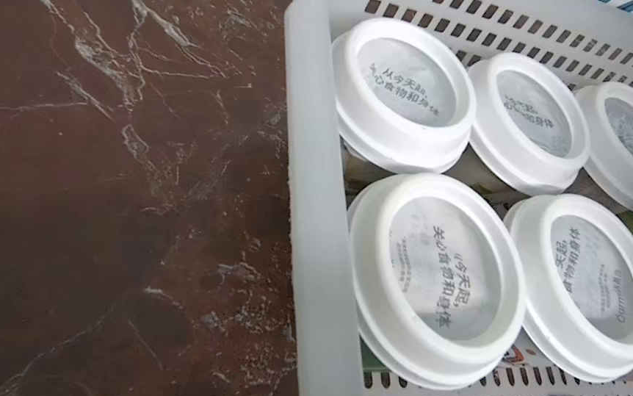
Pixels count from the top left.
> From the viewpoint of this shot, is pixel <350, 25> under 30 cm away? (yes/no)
yes
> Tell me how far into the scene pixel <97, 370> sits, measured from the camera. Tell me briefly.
Roughly 19.8 cm from the viewpoint.
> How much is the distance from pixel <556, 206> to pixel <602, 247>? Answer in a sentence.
That's roughly 3.3 cm.
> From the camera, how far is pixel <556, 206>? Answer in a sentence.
Pixel <556, 206> sits about 21.4 cm away.
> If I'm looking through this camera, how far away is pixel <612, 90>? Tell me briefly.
27.6 cm or so.
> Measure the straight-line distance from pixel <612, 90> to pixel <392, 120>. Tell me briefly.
~16.2 cm
